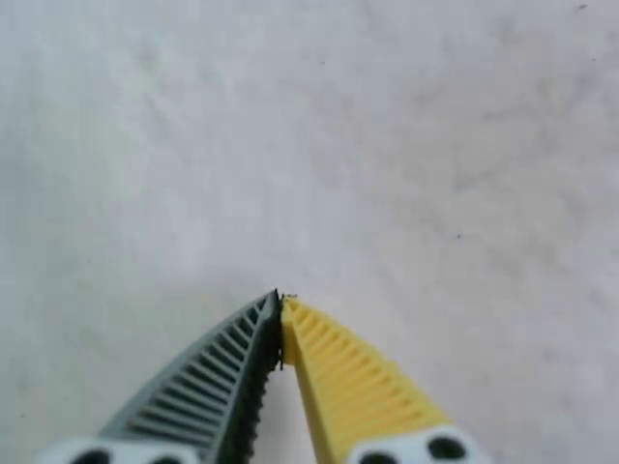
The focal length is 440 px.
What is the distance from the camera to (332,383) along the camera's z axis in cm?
9.6

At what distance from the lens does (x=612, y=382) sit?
134 mm

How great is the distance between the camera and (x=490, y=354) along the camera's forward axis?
0.138 metres

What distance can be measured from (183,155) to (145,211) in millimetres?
24

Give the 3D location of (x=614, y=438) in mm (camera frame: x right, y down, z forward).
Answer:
(92, 62, 131)

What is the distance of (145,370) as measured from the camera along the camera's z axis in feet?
0.474

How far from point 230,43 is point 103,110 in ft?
0.177

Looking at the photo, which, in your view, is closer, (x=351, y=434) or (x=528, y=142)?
(x=351, y=434)

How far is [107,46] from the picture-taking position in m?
0.168

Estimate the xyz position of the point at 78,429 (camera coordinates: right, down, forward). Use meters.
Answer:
(-0.076, 0.064, 0.142)

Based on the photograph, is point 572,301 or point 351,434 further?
point 572,301

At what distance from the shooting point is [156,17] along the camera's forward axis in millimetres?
169

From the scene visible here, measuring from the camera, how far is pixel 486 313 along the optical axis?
0.140 m

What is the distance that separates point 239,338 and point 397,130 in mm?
91

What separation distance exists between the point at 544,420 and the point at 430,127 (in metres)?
0.101

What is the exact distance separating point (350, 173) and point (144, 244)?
7.6 centimetres

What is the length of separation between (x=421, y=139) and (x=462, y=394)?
0.279 ft

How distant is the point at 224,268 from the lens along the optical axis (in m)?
0.149

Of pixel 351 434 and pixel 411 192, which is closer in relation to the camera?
pixel 351 434

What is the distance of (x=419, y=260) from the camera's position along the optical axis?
14.5 cm

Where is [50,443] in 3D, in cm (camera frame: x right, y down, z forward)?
(-8.5, 6.8, 14.2)
